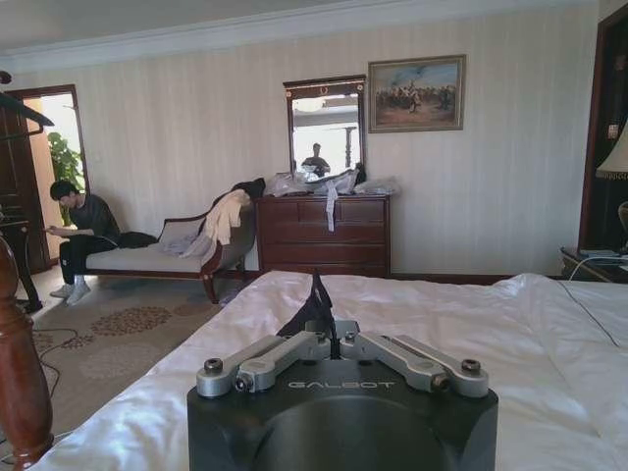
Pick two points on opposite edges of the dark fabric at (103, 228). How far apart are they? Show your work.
True span ≈ 47.3 cm
Opposite edges: (83, 205), (116, 243)
Apparent span = √((116 - 83)² + (243 - 205)²) = 50 px
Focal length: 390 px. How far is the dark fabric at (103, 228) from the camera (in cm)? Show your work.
Depth = focal length × true span / apparent span = 390 × 47.3 / 50 = 368.9 cm
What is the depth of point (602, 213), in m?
3.08
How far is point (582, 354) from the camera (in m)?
0.93
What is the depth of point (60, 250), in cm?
353.5
